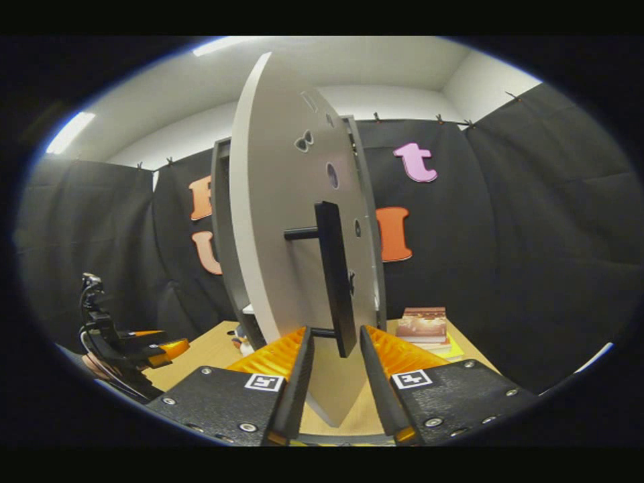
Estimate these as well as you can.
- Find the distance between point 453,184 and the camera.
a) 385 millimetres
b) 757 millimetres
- b
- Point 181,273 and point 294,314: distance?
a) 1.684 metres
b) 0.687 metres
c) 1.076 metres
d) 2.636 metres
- c
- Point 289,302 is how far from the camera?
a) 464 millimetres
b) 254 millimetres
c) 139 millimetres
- c
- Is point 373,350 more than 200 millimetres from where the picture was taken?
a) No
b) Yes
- a
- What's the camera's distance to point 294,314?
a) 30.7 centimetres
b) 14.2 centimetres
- b
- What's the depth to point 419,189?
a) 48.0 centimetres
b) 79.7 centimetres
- b
